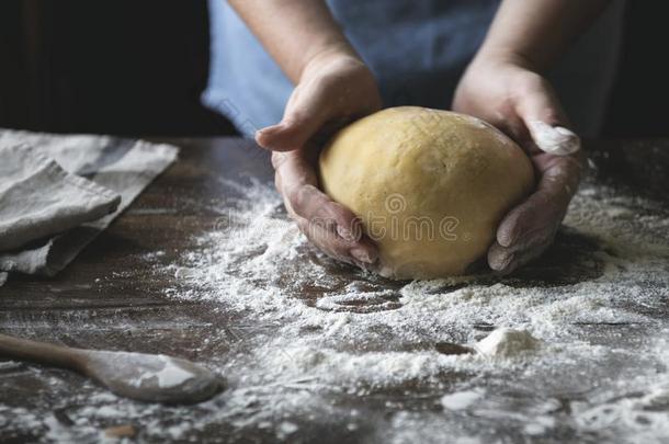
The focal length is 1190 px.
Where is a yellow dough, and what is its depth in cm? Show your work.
Pixel: (424, 185)
Endpoints: (321, 166), (517, 203)
Size in pixels = sqrt((517 - 321)^2 + (203 - 166)^2) = 199 px
True size: about 16.0 cm
Distance = focal length * true size / size in pixels = 1190 * 16.0 / 199 = 95.7 cm
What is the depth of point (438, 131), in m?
0.972
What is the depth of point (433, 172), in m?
0.948
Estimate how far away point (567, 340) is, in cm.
87.4
